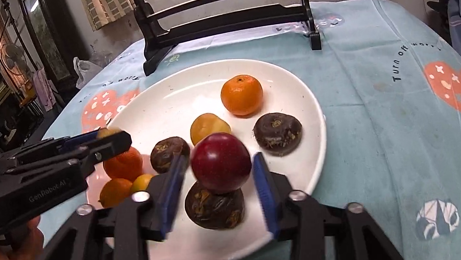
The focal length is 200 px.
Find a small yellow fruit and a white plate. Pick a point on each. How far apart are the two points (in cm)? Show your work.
Small yellow fruit: at (207, 124), depth ≈ 18.0 cm
White plate: at (164, 111), depth ≈ 27.5 cm
Difference across the image ≈ 6.8 cm
Depth difference = 27.5 − 18.0 = 9.5 cm
Distance = √(difference across the image² + depth difference²) = √(6.8² + 9.5²) = 11.7 cm
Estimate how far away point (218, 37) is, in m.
0.445
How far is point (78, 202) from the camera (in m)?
0.193
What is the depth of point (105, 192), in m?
0.144
